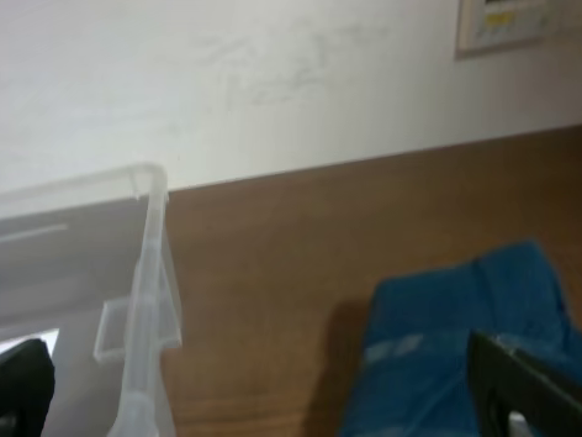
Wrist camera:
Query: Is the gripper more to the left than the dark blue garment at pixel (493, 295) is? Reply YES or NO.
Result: YES.
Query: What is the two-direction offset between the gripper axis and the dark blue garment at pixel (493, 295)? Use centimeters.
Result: 14.5 cm to the right and 6.7 cm down.
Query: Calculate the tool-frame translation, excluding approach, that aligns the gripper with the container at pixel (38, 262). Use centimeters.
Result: 18.2 cm to the left and 11.5 cm down.
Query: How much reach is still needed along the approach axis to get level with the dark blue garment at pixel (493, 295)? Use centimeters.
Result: Approximately 11.8 cm.
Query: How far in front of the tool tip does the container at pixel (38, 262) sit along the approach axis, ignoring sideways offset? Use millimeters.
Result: Approximately 231 mm.
